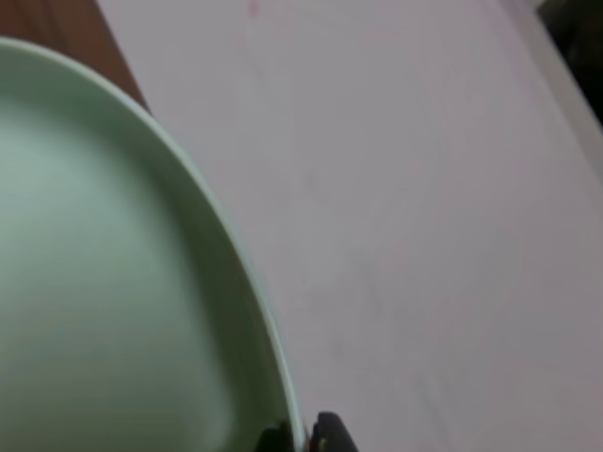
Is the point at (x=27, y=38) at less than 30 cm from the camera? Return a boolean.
False
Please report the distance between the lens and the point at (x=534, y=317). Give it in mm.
491 mm.
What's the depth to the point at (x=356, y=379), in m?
0.566 m.
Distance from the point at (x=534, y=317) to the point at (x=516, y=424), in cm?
9.8 cm.
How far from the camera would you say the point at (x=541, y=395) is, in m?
0.493 m.
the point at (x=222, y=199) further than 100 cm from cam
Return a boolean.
False
